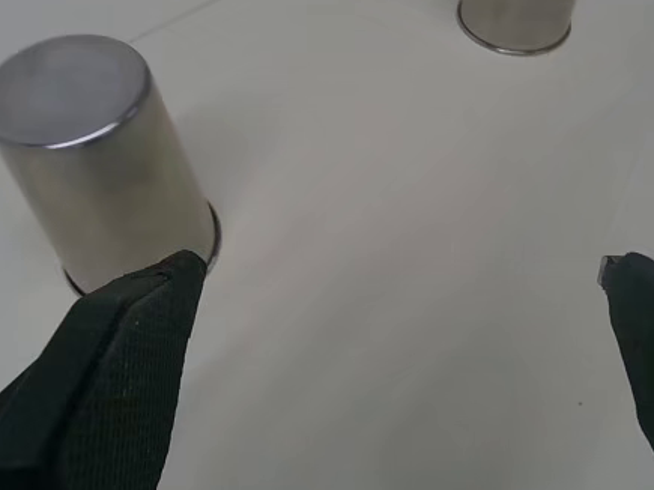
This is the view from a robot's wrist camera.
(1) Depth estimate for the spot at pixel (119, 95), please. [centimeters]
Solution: around 16.4 centimeters
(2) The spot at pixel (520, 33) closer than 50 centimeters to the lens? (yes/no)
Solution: yes
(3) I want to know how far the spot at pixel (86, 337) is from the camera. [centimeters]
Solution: around 7.1 centimeters
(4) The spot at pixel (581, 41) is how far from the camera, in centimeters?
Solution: around 28.9 centimeters
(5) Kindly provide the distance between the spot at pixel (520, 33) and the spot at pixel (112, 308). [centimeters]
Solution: around 26.0 centimeters
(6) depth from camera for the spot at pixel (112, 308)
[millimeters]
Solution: around 75 millimeters
